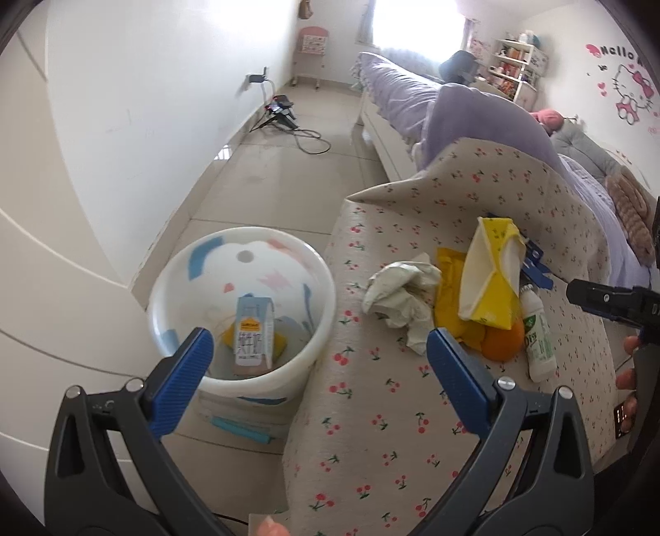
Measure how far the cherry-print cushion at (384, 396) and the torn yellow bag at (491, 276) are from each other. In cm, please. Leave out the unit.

15.0

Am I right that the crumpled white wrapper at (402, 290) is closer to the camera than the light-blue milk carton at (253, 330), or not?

Yes.

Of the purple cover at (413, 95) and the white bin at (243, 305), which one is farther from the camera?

purple cover

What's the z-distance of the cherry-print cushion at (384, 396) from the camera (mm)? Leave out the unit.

175

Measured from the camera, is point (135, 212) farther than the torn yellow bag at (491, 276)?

Yes.

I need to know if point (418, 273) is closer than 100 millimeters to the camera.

No.

